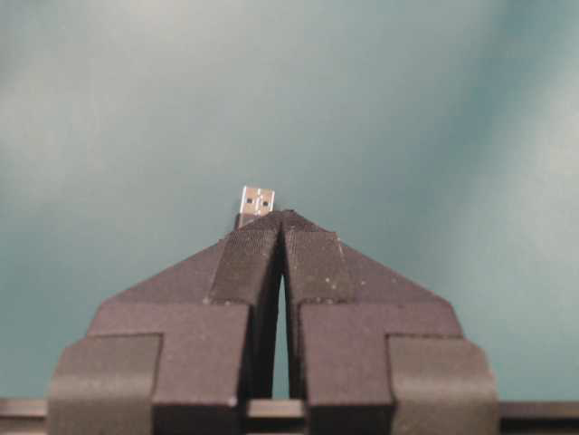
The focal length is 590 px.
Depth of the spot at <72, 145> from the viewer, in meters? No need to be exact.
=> 0.23 meters
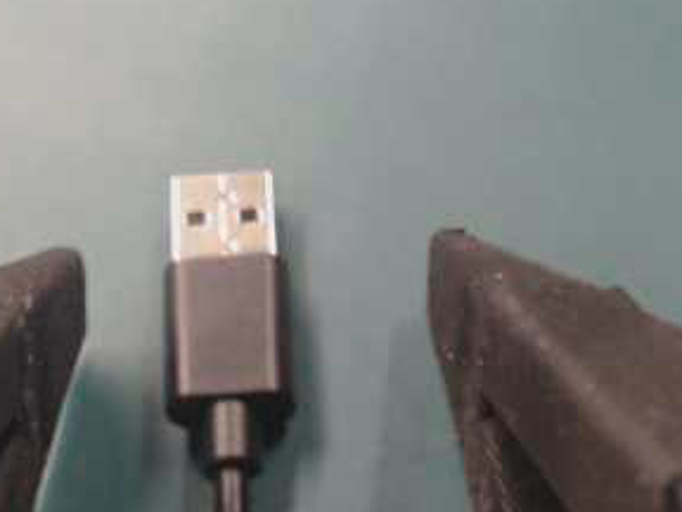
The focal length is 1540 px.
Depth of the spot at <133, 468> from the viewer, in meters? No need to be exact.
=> 0.16 meters
